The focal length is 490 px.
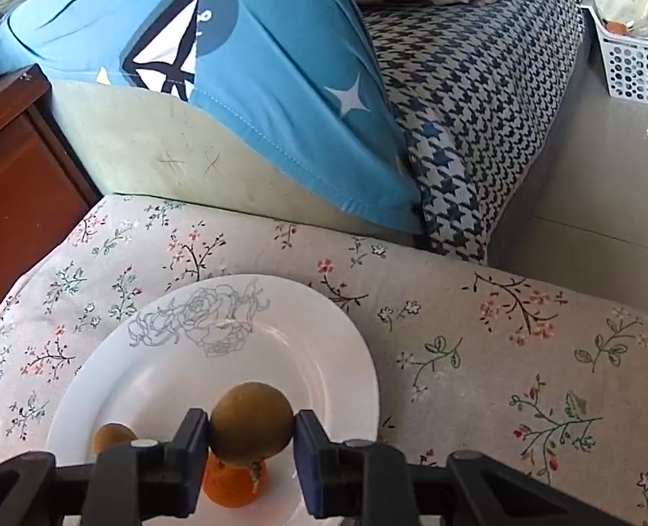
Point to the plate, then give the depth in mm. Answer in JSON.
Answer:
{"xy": [322, 342], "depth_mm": 262}

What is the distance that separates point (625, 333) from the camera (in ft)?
0.727

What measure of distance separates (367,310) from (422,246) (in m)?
0.108

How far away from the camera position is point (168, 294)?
0.322 metres

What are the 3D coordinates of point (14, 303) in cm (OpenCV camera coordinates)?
(-28.3, 3.4, 39.6)

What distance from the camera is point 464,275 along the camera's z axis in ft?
0.899

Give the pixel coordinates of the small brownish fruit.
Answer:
[114, 436]

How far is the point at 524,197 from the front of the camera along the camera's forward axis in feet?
2.119

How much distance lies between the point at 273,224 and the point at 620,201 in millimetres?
699

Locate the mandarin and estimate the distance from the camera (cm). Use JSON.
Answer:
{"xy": [234, 488], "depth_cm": 20.2}

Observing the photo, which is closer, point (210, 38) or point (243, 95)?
point (210, 38)

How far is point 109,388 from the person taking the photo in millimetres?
288

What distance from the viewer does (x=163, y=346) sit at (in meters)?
0.301

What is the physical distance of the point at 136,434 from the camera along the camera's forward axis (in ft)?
0.811

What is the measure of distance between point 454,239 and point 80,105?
0.334 m

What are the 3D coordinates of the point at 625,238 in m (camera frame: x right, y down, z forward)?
(0.493, -0.049, 0.707)

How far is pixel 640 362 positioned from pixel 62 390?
1.187ft

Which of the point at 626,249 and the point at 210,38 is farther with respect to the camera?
the point at 626,249

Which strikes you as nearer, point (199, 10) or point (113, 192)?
point (199, 10)

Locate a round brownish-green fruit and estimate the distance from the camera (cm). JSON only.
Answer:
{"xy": [251, 424], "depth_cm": 12.7}

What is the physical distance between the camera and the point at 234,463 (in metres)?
0.127
